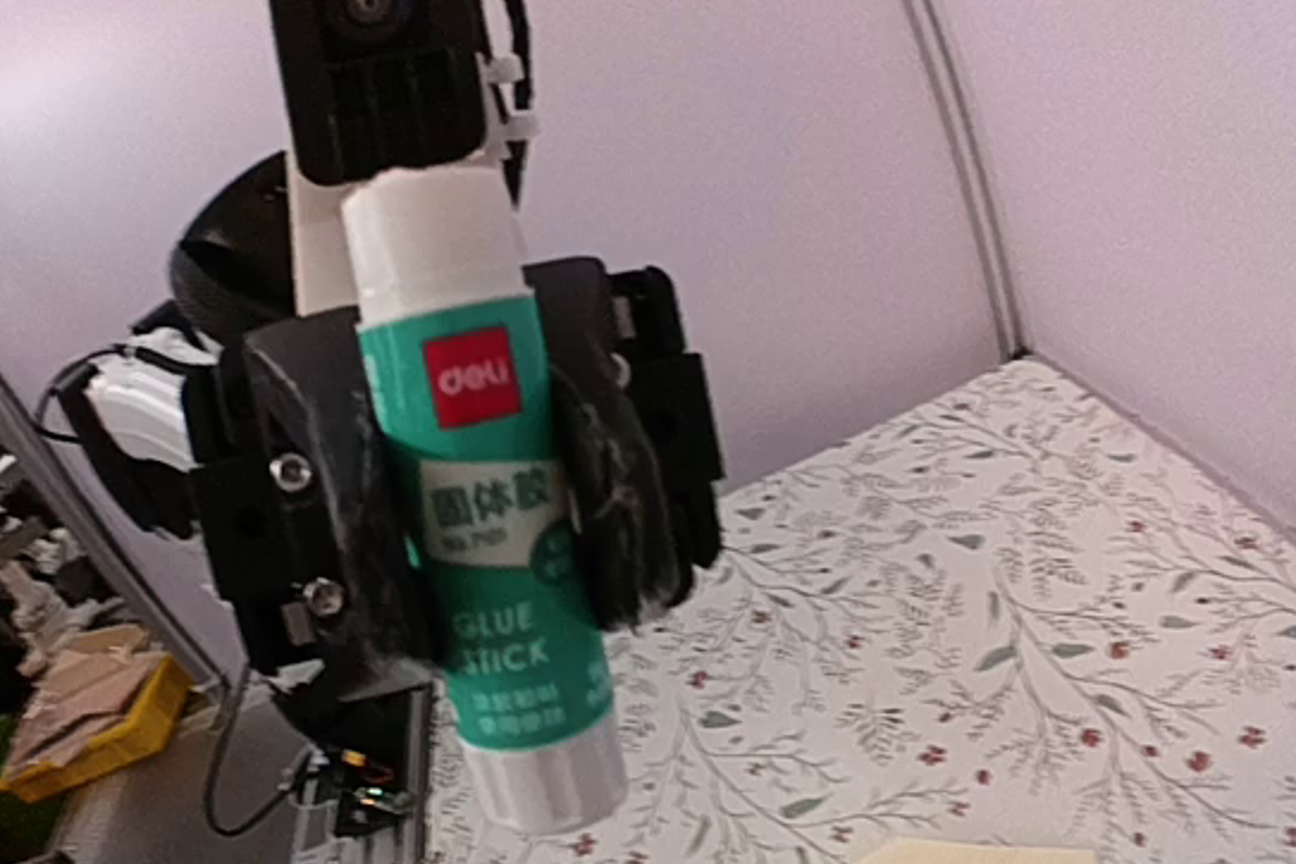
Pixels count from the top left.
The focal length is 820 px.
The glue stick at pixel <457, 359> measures 16mm across.
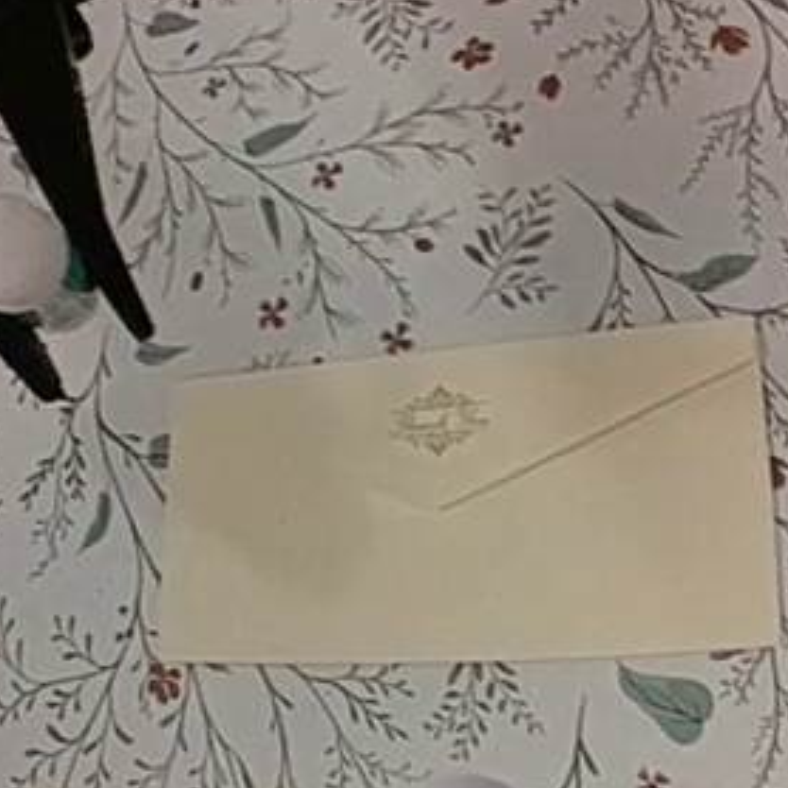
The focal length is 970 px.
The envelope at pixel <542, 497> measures 106mm across.
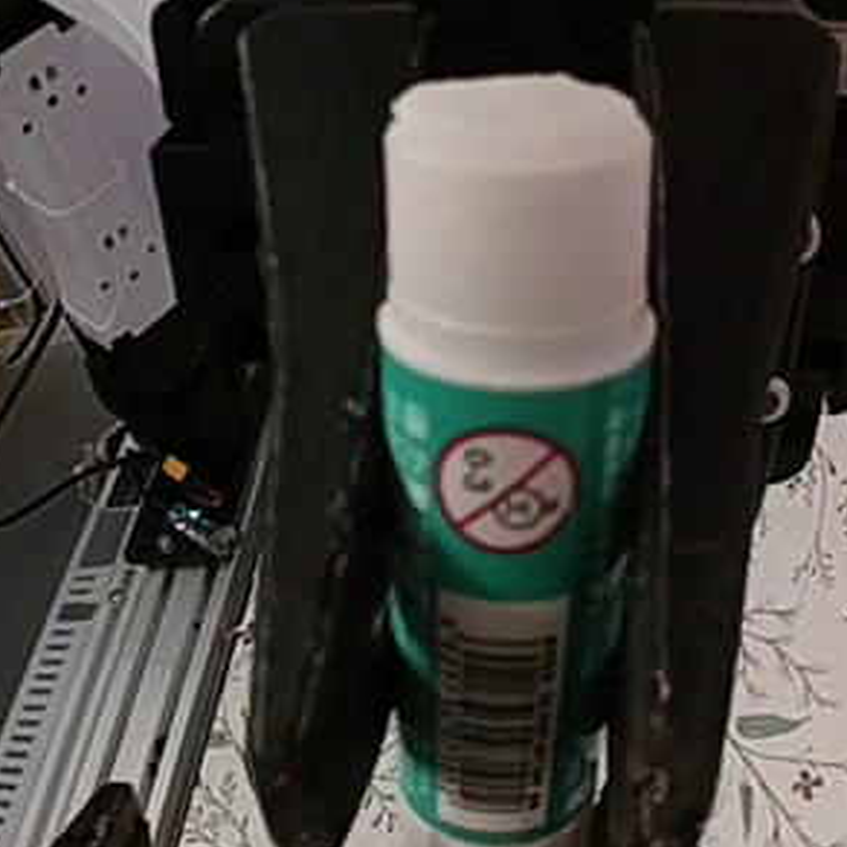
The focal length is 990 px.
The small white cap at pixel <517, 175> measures 16mm across.
